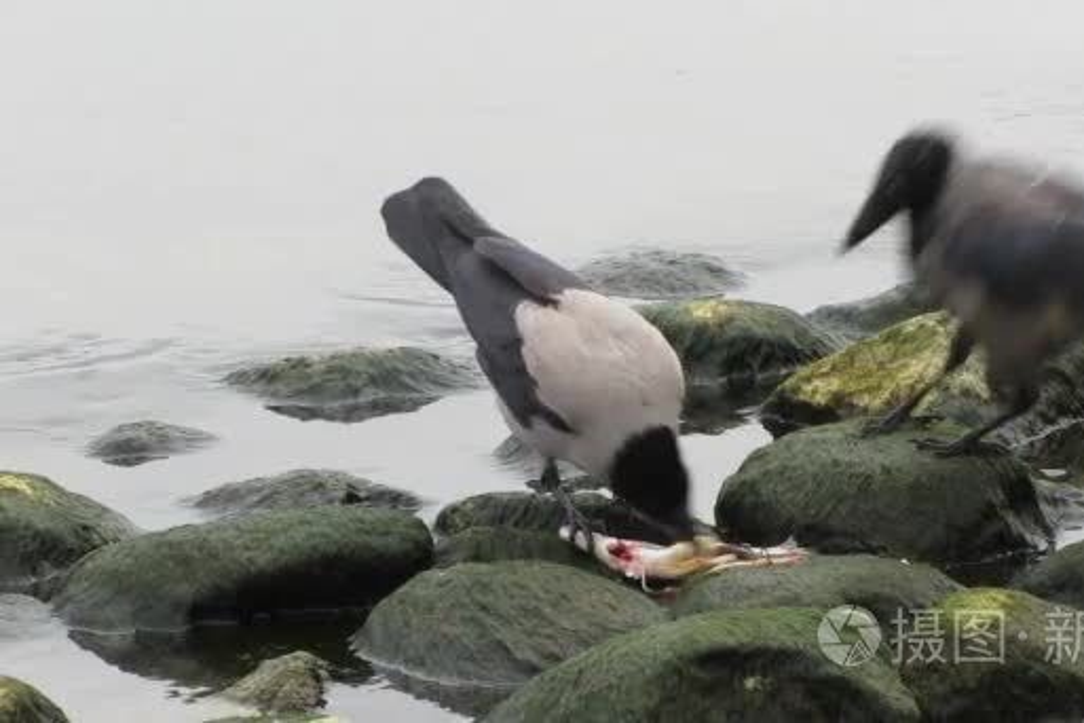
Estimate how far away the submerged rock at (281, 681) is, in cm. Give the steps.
Opposite edges: (221, 692), (325, 688)
Physical span ≈ 32.1 cm
Span in the image = √((325 − 221)² + (692 − 688)²) = 104 px
Focal length ≈ 5000 px
Distance from the camera = focal length × physical span / span in the image = 5000 × 32.1 / 104 = 1543.3 cm
